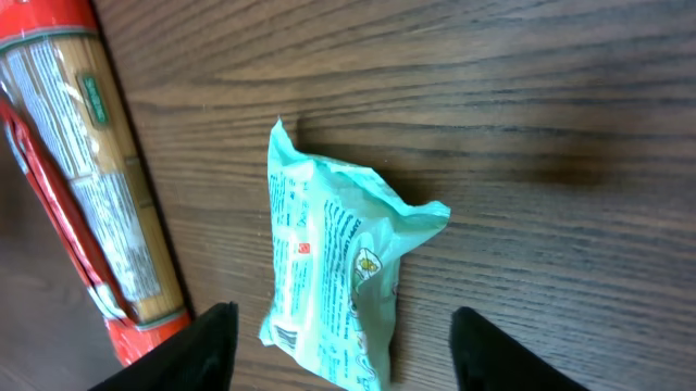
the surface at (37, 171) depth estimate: 213 mm
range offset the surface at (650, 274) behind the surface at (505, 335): 42 mm
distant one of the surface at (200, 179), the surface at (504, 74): The surface at (200, 179)
